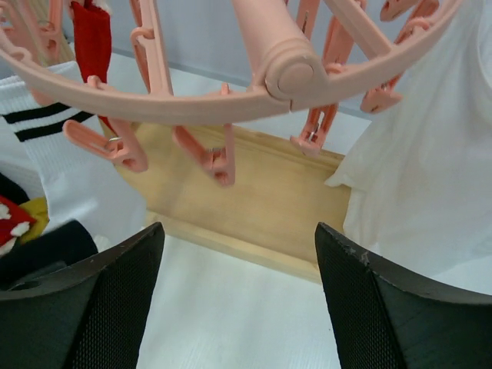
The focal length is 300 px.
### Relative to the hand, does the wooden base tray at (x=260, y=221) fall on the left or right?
Right, as far as I can tell.

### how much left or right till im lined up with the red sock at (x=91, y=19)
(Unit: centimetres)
For the red sock at (x=91, y=19): 13.6 centimetres to the left.

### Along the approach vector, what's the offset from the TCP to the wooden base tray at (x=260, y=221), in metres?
Roughly 0.227 metres.

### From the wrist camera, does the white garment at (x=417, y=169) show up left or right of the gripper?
Confirmed: right.

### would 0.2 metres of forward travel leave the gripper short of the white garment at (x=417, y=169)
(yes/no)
no

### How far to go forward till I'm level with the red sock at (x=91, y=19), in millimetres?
211 millimetres ahead.

